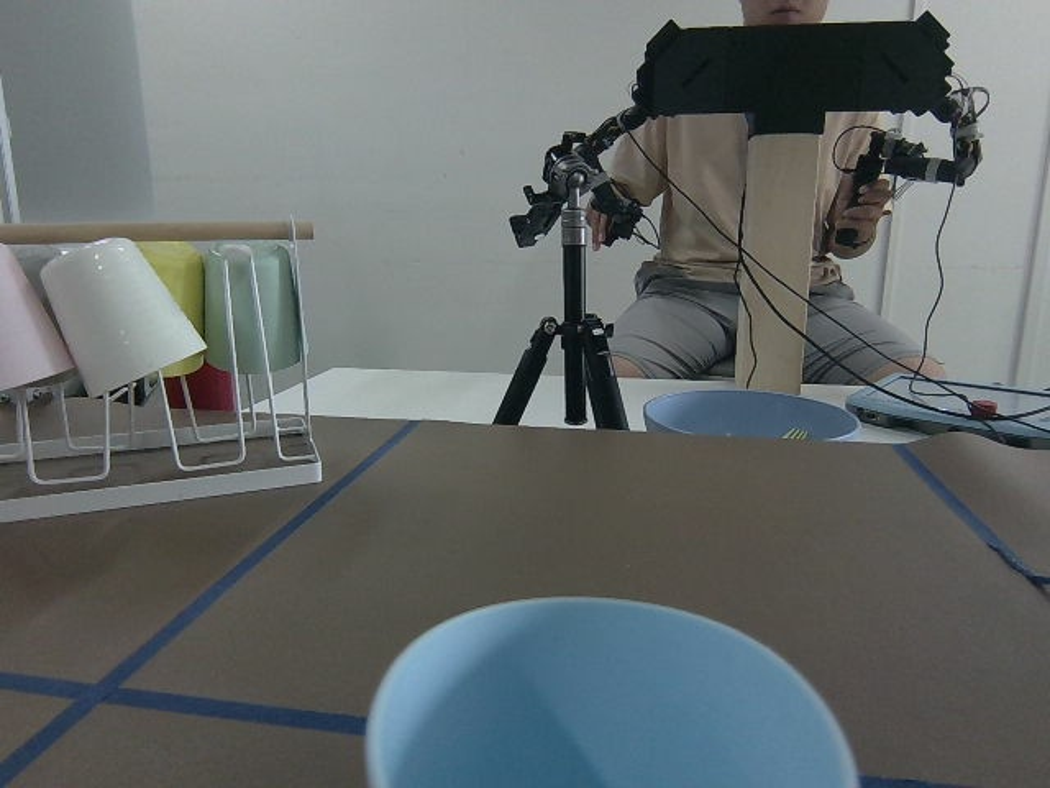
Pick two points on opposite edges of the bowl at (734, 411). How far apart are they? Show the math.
Actual span ≈ 19.7 cm
Opposite edges: (643, 409), (855, 418)
Span in pixels = √((855 − 643)² + (418 − 409)²) = 212 px
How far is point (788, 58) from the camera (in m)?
1.089
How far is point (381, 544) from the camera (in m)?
0.431
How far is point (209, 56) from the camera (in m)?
2.494
